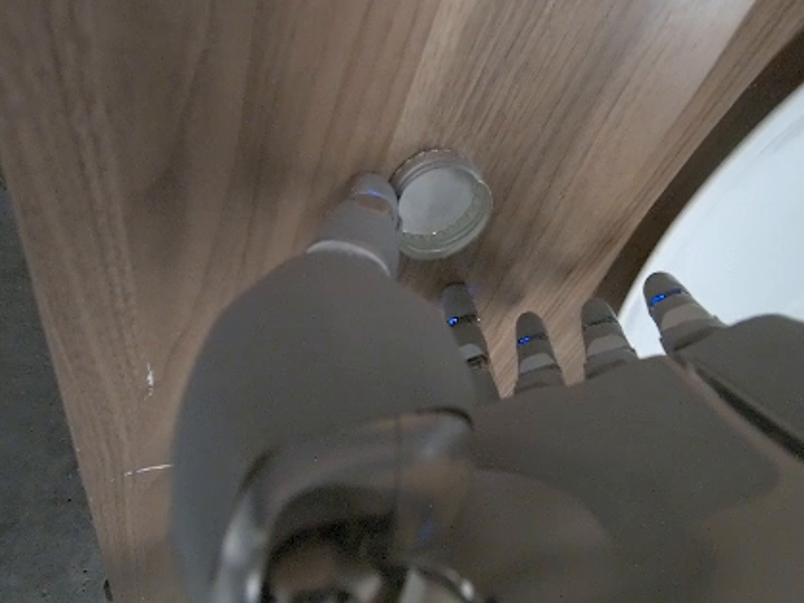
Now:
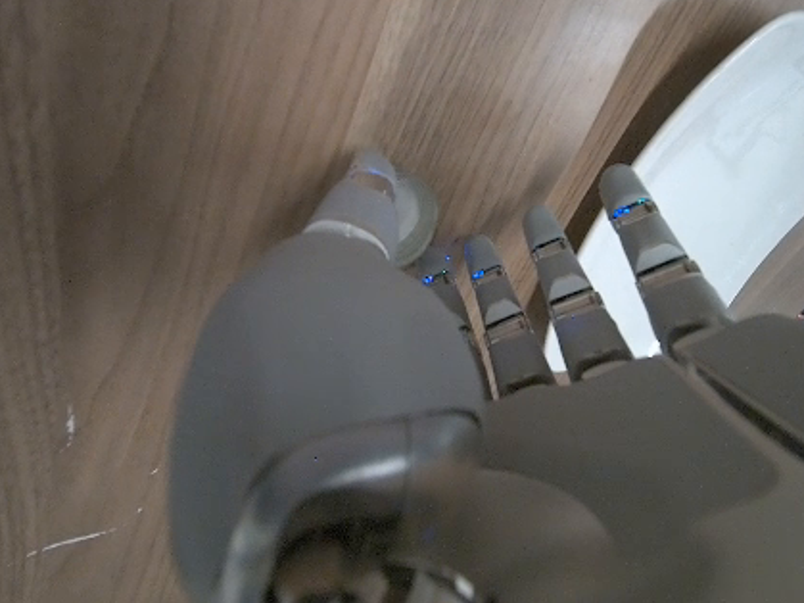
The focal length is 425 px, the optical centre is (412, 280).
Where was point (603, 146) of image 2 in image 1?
[706, 119]
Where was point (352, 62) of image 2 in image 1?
[405, 41]
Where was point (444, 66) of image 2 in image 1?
[511, 38]
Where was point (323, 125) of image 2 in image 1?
[374, 111]
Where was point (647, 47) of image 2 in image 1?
out of view
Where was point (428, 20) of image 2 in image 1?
out of view
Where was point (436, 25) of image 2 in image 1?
out of view
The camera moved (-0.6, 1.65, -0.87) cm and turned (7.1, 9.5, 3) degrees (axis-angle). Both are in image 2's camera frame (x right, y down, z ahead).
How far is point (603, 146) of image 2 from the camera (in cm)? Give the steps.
Match in image 1: (706, 119)
Lens distortion: small, but non-square pixels can throw off triangulation
Depth ≈ 19.2 cm
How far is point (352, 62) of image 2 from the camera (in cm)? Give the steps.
Match in image 1: (405, 41)
Lens distortion: small, but non-square pixels can throw off triangulation
Depth ≈ 13.1 cm
